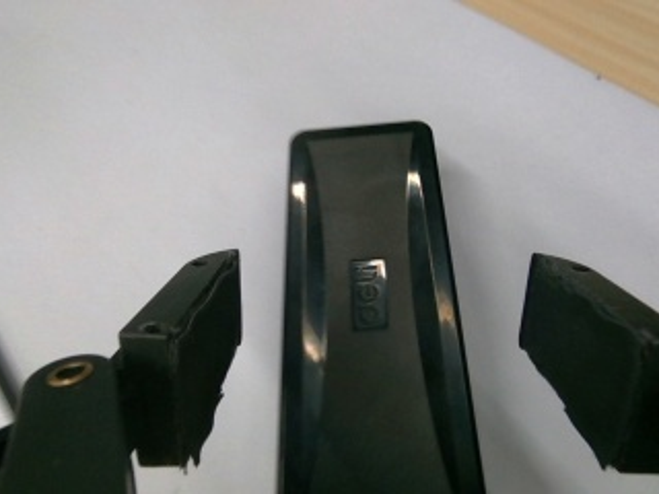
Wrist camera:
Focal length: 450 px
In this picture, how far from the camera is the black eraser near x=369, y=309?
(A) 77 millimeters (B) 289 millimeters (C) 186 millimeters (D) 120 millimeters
(D) 120 millimeters

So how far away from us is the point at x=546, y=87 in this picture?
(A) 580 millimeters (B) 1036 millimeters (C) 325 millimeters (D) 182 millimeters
(D) 182 millimeters

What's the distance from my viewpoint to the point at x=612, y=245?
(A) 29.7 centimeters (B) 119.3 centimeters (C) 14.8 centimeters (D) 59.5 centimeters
(C) 14.8 centimeters

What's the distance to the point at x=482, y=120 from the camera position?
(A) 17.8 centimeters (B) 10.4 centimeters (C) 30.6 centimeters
(A) 17.8 centimeters

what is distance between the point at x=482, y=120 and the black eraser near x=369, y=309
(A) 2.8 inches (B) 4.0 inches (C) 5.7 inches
(B) 4.0 inches

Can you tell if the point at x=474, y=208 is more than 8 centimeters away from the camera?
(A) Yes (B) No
(A) Yes

